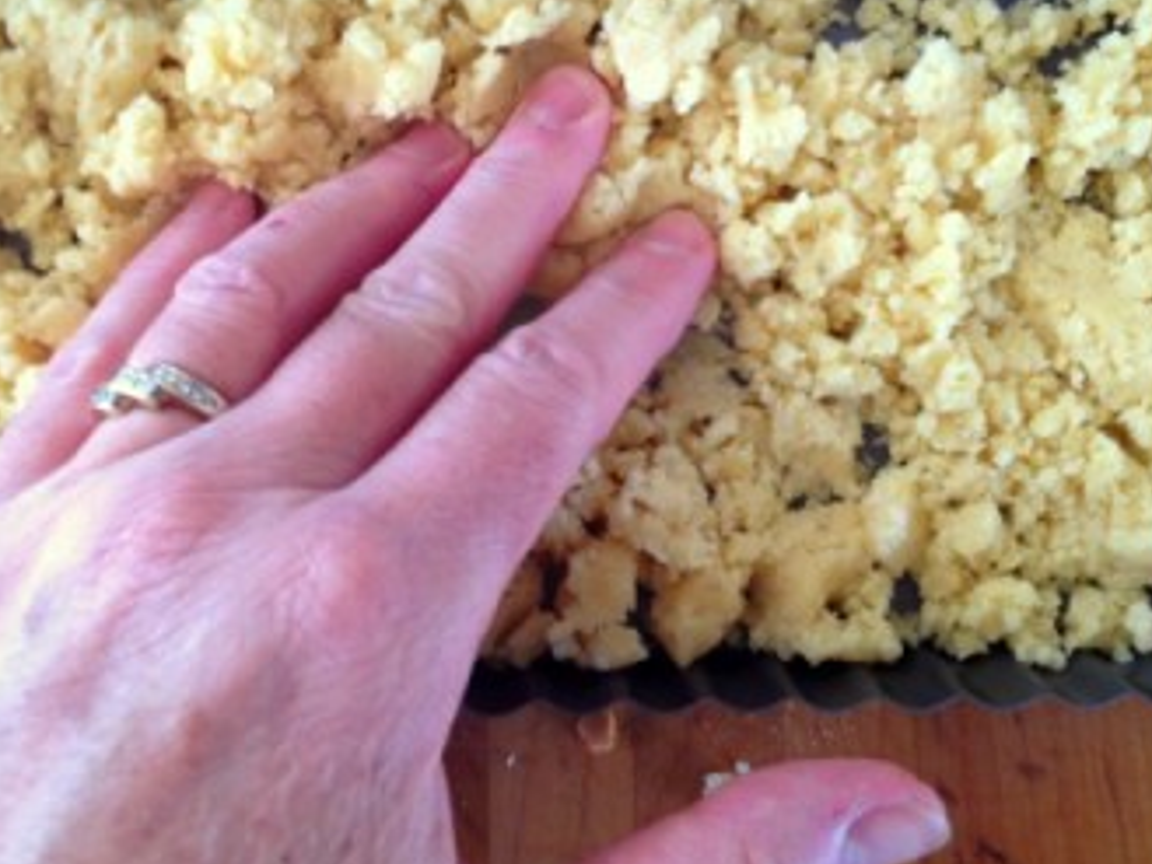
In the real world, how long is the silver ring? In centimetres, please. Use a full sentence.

The longest visible dimension of the silver ring is 2.0 cm.

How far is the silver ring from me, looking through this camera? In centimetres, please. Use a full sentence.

The estimated depth of the silver ring from the camera is 38.9 cm.

